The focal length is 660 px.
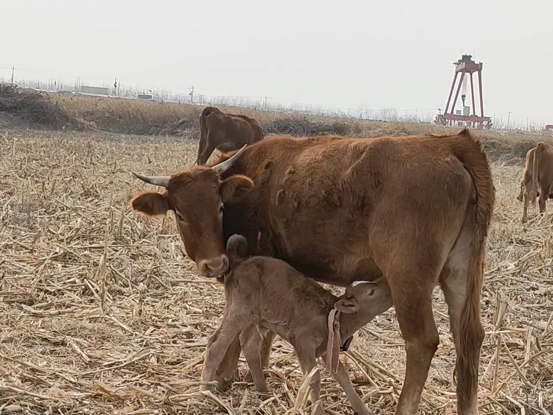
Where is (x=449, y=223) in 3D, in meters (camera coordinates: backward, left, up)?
(-4.41, -1.16, -0.11)

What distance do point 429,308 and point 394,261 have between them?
394mm

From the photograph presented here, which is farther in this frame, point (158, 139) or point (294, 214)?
point (158, 139)

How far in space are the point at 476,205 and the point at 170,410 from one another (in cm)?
258

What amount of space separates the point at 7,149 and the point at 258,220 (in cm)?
1399

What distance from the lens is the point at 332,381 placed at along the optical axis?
17.7 ft

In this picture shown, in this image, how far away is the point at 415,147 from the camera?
465 cm

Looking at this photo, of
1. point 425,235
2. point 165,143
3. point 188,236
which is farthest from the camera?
point 165,143

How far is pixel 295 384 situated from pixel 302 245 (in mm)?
1142

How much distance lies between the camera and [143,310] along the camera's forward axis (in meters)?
6.54

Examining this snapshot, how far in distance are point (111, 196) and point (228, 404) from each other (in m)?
7.27

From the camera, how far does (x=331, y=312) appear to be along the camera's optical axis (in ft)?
15.3

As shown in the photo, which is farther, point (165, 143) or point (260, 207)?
point (165, 143)

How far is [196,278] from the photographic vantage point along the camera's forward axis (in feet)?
25.2

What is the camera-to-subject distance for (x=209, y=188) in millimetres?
5265

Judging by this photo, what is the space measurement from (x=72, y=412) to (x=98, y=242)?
440 cm

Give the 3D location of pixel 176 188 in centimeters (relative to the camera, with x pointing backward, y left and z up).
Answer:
(-532, 81, 15)

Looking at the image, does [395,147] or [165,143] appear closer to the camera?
[395,147]

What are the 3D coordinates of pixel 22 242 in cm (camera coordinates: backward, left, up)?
(-840, 324, -44)

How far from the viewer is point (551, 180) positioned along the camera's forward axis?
556 inches

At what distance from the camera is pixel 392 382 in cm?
524

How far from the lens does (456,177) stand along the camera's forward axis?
4442mm

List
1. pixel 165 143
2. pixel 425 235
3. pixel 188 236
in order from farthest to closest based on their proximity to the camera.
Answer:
pixel 165 143, pixel 188 236, pixel 425 235
